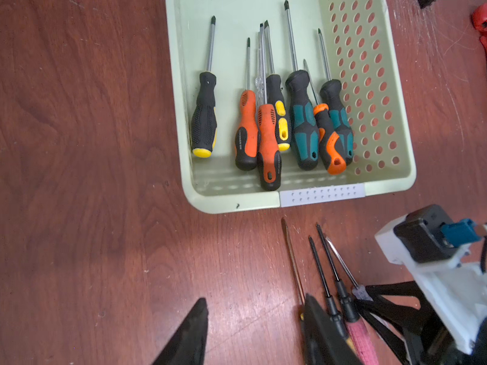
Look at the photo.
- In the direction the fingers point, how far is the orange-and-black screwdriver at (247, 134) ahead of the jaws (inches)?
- approx. 5.9in
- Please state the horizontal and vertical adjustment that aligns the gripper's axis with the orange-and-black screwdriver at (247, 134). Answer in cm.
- 1.2cm to the left; 3.6cm up
